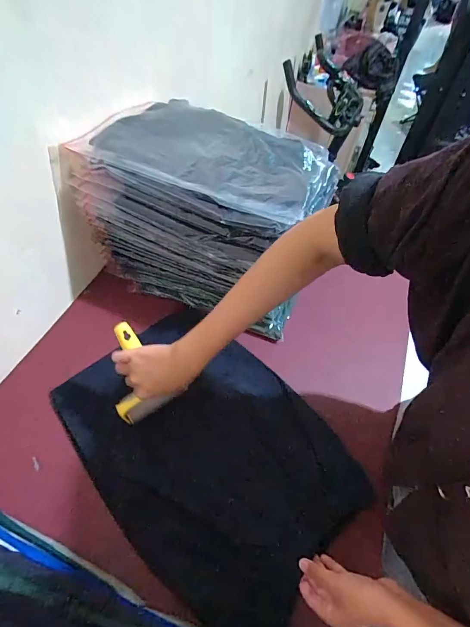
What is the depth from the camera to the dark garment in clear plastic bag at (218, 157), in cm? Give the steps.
Opposite edges: (99, 124), (331, 201)
Physical span parallel to the image plane ≈ 41.0 cm
Span in pixels = √((331 - 99)² + (201 - 124)²) = 244 px
Focal length ≈ 350 px
Depth = focal length × physical span / span in pixels = 350 × 41.0 / 244 = 58.8 cm
